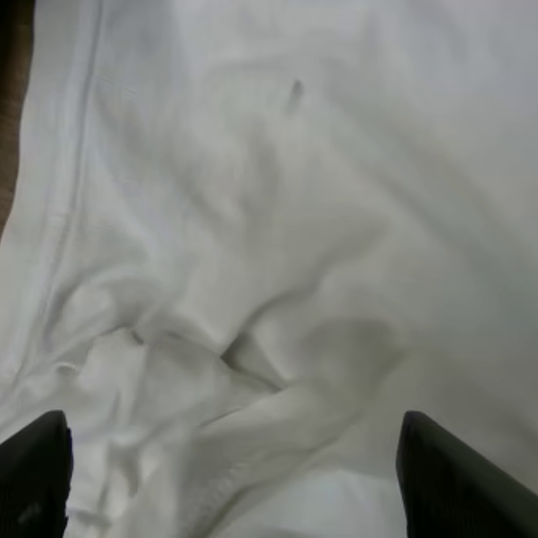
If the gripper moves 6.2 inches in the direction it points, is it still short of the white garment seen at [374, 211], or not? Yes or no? no
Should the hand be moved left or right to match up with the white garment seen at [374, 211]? right
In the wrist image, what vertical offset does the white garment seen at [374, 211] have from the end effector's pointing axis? 0.6 inches up
